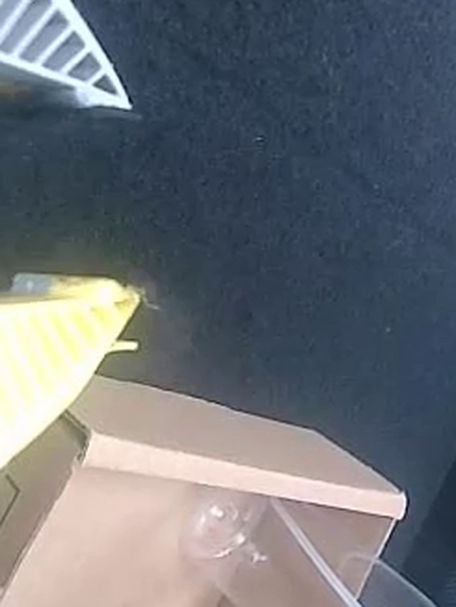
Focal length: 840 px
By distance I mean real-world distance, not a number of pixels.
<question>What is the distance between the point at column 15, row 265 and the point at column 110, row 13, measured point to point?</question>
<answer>Roughly 2.6 inches.</answer>
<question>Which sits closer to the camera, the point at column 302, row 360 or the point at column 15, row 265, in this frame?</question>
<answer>The point at column 15, row 265.</answer>
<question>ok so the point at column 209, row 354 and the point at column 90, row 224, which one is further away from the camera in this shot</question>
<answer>The point at column 209, row 354.</answer>
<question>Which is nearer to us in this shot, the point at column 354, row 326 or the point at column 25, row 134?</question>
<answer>The point at column 25, row 134.</answer>
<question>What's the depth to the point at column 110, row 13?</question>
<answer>Roughly 7.9 inches.</answer>
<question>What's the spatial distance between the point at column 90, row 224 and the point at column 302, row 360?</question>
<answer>Roughly 4.1 inches.</answer>
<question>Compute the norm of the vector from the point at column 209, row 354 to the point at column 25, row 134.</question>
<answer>Roughly 3.8 inches.</answer>
